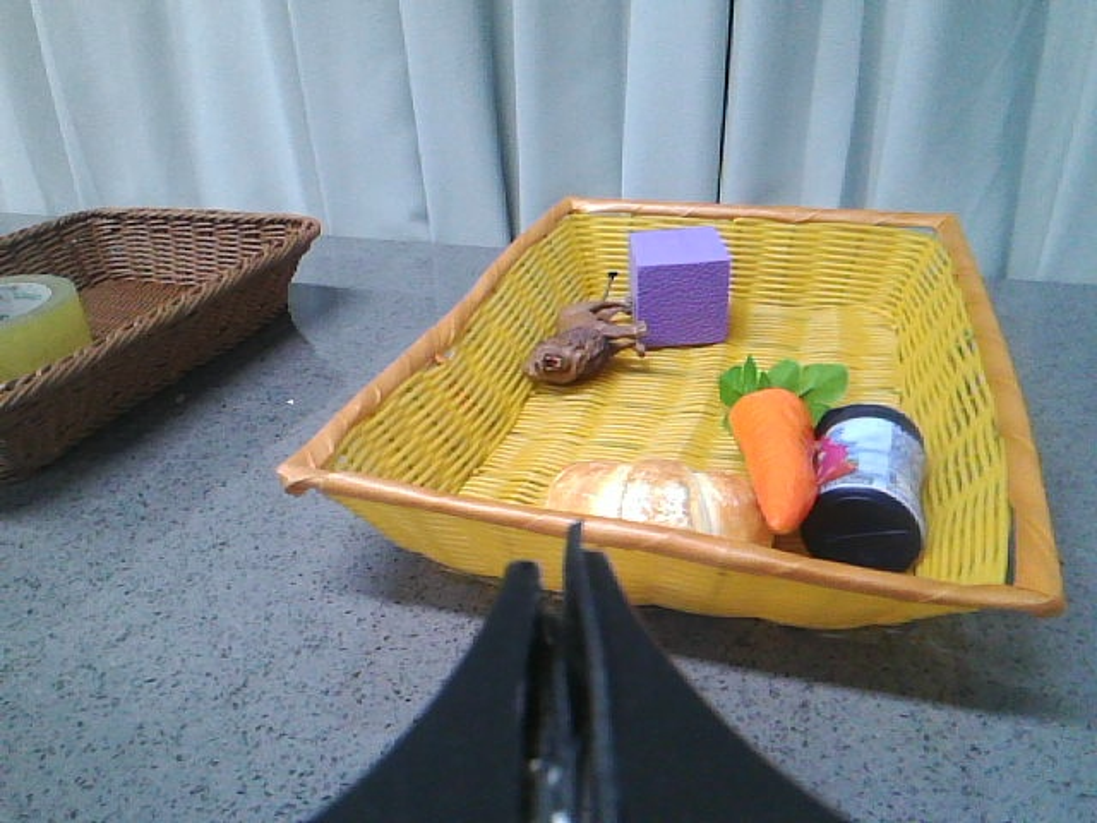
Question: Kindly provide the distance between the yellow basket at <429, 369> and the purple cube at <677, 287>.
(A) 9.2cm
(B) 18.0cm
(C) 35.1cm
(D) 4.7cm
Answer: B

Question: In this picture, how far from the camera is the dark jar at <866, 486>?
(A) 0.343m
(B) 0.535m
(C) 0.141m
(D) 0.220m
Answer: A

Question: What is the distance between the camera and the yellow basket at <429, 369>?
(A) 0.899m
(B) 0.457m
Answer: B

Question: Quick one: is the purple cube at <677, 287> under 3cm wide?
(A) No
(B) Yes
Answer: A

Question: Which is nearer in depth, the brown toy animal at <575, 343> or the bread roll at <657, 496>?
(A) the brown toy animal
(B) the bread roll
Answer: B

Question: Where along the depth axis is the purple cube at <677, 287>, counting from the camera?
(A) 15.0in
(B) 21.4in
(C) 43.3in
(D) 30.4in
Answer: B

